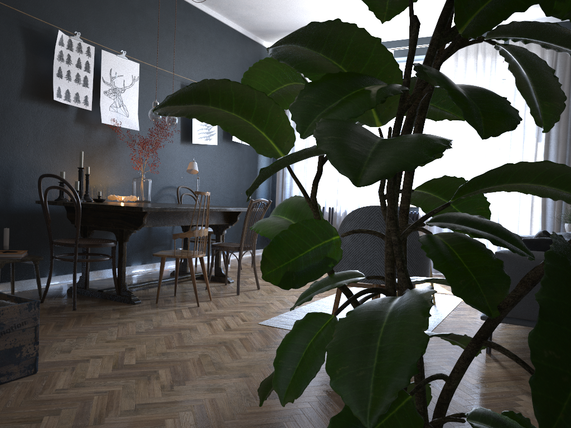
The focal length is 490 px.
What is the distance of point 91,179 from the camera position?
448 centimetres

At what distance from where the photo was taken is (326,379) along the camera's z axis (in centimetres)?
228

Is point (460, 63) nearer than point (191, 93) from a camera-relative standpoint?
No

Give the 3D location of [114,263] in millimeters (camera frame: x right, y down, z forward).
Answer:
(-1273, 308, 3669)

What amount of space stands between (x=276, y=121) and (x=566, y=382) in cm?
55

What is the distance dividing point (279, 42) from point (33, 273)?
4.01 m

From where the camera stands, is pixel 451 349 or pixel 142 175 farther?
pixel 142 175

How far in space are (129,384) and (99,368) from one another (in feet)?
0.88

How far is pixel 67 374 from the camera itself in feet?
7.19

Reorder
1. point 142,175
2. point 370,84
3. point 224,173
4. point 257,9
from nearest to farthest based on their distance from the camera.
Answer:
point 370,84 < point 142,175 < point 257,9 < point 224,173

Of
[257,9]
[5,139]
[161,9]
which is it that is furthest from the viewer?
[257,9]

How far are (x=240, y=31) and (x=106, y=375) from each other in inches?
205

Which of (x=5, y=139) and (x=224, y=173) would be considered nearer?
(x=5, y=139)

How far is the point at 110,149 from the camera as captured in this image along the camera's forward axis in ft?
15.2

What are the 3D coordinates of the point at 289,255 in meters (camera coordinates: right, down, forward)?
(0.01, 0.05, 0.75)

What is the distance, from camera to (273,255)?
744 millimetres

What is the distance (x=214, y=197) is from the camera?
6130mm

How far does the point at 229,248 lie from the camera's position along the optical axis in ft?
13.8

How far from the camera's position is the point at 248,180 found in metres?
6.79

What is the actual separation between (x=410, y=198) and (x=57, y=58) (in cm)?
403

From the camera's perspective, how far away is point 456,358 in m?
2.70

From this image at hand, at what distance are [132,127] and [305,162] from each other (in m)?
2.75

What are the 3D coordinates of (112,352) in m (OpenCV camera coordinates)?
(-0.88, 0.67, 2.52)
